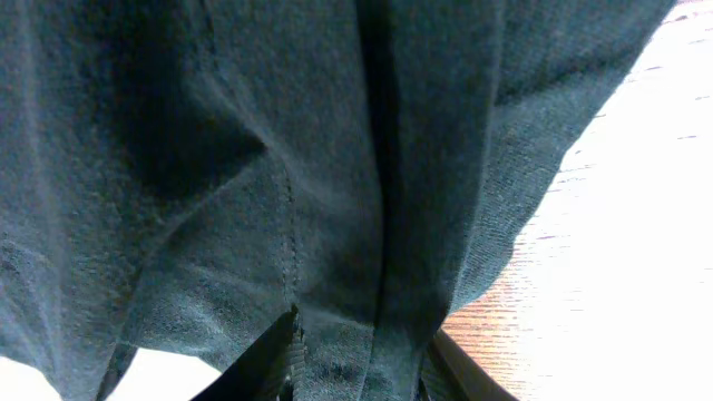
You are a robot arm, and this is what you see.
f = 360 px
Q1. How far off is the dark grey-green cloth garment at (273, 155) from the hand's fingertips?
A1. 2.2in

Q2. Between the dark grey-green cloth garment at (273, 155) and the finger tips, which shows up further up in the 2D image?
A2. the dark grey-green cloth garment at (273, 155)

